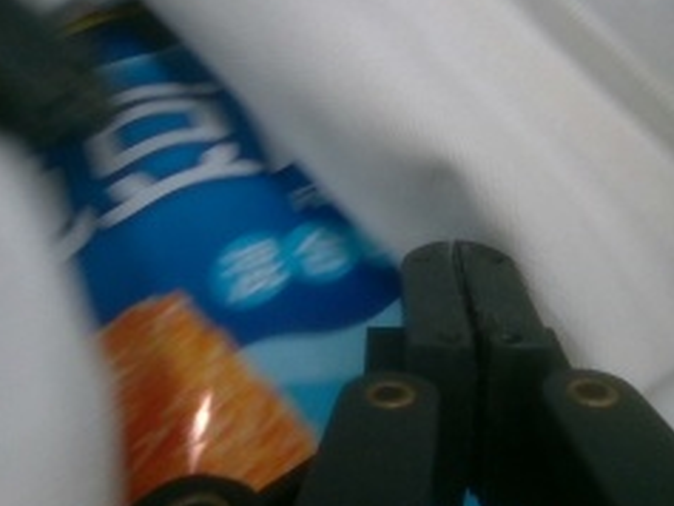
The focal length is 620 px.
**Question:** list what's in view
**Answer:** A blue packet with white lettering and an orange-brown food picture, white fabric-like material around it, and black gripper fingers.

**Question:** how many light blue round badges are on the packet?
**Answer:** two

**Question:** From this vantage point, how far off is the point at x=294, y=396 in centimeters?
**Answer:** Roughly 11.7 cm.

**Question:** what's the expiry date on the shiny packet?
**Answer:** Can't tell, no expiry date is readable in this photo.

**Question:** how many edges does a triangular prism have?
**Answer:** 9 edges

